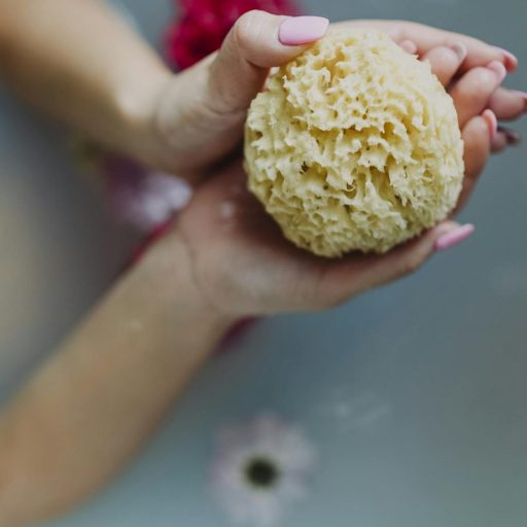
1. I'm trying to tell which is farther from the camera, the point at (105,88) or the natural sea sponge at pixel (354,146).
point at (105,88)
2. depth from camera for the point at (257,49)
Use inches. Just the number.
17.8
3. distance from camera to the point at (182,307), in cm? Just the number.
60.9
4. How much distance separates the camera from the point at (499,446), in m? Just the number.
0.655
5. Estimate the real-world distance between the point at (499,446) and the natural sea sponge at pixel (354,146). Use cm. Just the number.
28.3
